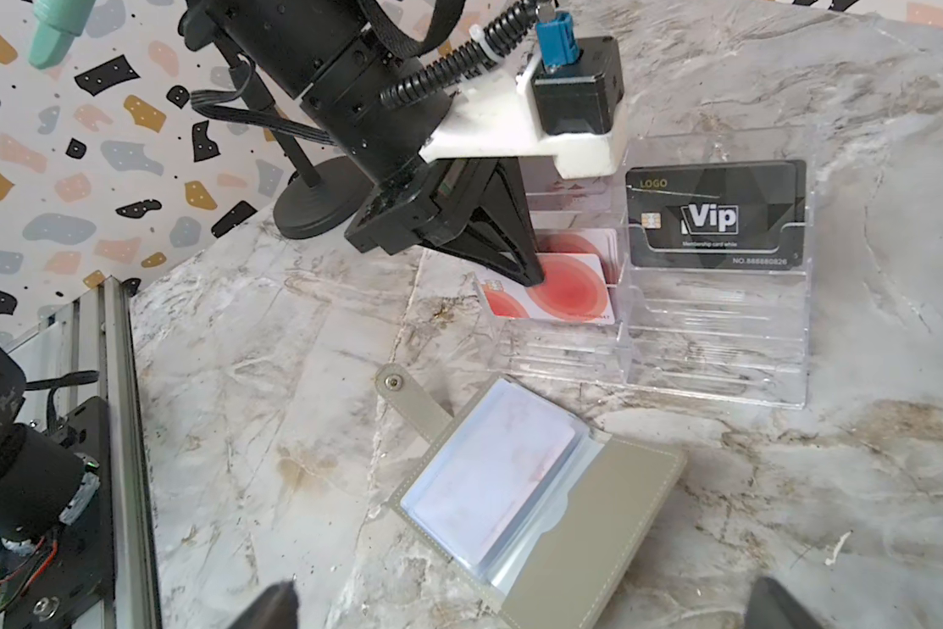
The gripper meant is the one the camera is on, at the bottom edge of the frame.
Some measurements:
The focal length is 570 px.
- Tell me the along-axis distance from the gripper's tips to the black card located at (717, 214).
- Along the tool axis, the black card located at (717, 214) sits beyond the tool tip by 9.3 inches.
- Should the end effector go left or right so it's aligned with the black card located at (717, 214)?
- The lateral correction needed for the black card located at (717, 214) is to the right.
